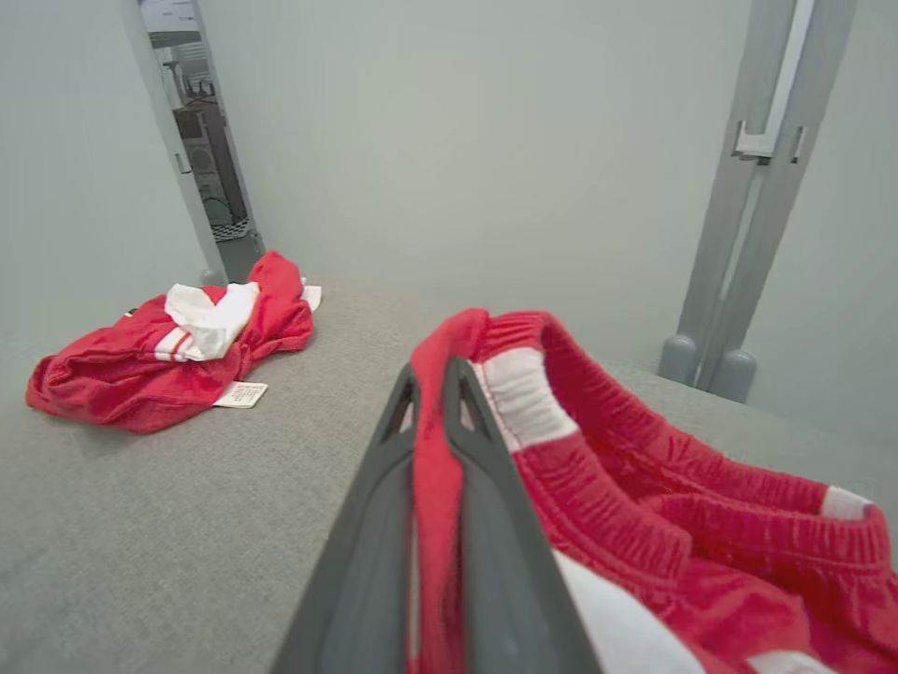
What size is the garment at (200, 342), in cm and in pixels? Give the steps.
True size ≈ 20.7 cm
Edges: (59, 416), (302, 290)
Apparent size = √((302 − 59)² + (416 − 290)²) = 274 px
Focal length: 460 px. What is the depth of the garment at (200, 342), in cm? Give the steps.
Depth = focal length × true size ÷ apparent size = 460 × 20.7 ÷ 274 = 34.8 cm
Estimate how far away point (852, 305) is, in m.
0.469
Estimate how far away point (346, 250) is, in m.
0.968
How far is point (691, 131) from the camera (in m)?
0.494
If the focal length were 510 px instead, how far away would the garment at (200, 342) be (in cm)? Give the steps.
Depth = focal length × true size ÷ apparent size = 510 × 20.7 ÷ 274 = 38.5 cm
